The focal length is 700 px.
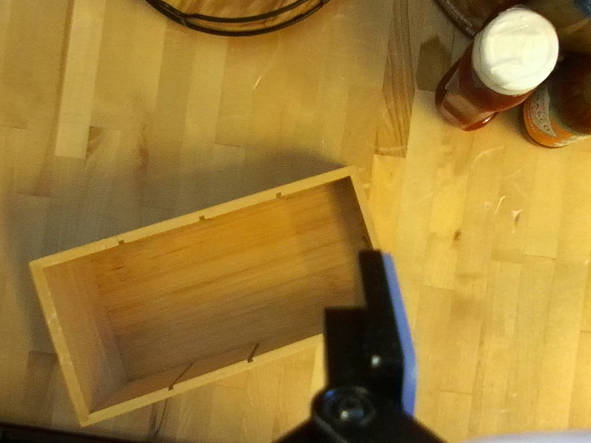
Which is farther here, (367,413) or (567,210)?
(567,210)

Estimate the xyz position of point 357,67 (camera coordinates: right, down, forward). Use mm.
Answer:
(54, -136, 617)

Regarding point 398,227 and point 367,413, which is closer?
point 367,413

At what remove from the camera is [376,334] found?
0.383ft

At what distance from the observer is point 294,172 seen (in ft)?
2.033

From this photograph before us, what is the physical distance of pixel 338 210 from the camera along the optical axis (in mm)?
607

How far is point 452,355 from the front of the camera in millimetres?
612

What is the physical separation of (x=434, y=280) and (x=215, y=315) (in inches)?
7.59

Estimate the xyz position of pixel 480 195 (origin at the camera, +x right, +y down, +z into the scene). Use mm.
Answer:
(162, -22, 612)

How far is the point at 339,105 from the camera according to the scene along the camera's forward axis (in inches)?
24.32

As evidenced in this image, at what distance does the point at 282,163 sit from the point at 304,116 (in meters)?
0.046

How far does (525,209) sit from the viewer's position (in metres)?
0.610

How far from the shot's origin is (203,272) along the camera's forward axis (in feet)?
2.014

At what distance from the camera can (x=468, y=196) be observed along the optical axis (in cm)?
61.2

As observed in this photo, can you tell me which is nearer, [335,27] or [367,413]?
[367,413]

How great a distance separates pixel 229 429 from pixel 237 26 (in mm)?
350

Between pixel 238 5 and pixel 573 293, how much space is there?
380 mm

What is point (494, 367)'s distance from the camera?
610mm

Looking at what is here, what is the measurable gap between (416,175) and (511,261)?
0.111 m

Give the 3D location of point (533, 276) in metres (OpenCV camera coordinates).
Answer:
(0.207, 0.047, 0.609)

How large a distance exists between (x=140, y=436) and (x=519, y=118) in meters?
0.433
